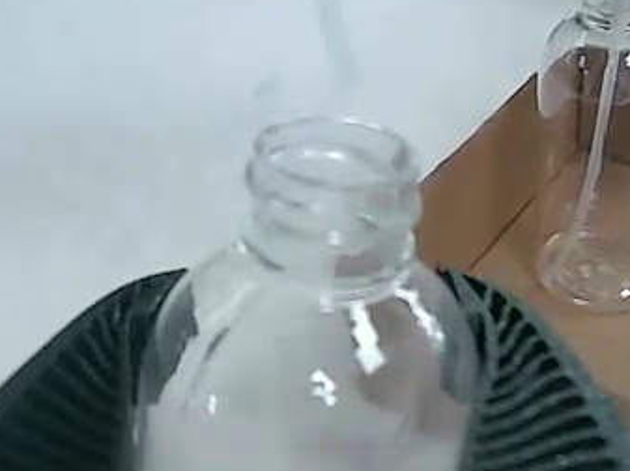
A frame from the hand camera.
Q: camera to point (447, 195) longer than camera to point (124, 58)?
(A) Yes
(B) No
A: B
Q: How far is point (210, 122) from me, looking through this camera?
(A) 15cm
(B) 9cm
(C) 42cm
(D) 25cm
A: C
Q: Could you estimate how far point (494, 77) is from the camera?
(A) 42cm
(B) 92cm
A: A
Q: If I'm looking through this camera, how far away is point (584, 60)?
(A) 26cm
(B) 49cm
A: A
Q: I'd like the distance from the camera to point (85, 96).
(A) 25cm
(B) 80cm
(C) 141cm
(D) 45cm
A: D
Q: Between point (494, 77) and point (447, 195), how far is it?
(A) 14cm
(B) 2cm
(C) 3cm
(D) 7cm
A: A
Q: how far point (124, 58) from point (90, 128)
(A) 10cm
(B) 20cm
(C) 7cm
(D) 14cm
A: C
